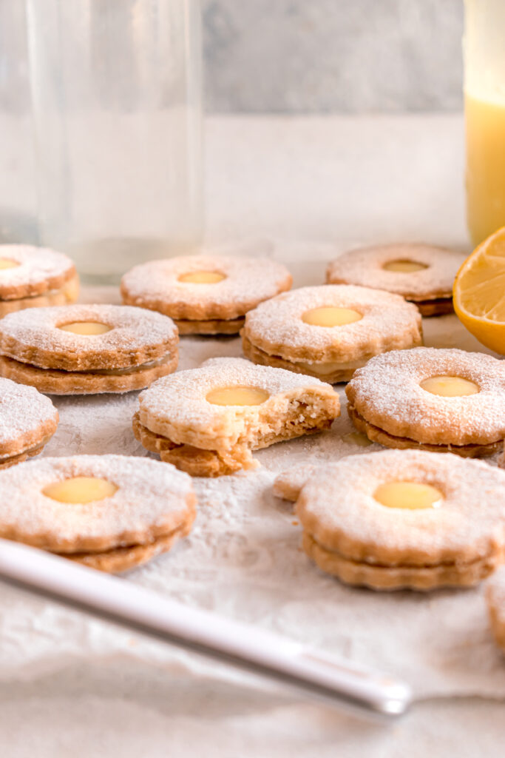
Q: Which is the longer object end to end, the round lemon curd center @ 80,490 or the linzer cookie @ 228,414? Answer in a sentence.
A: my pick is the linzer cookie
